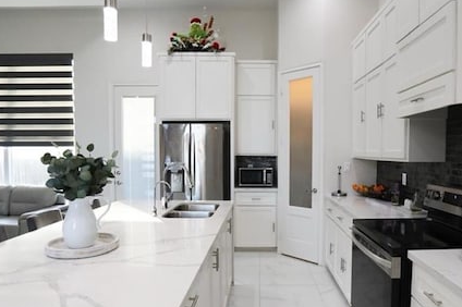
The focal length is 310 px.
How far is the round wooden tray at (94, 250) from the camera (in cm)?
147.5
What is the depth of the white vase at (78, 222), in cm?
147.6
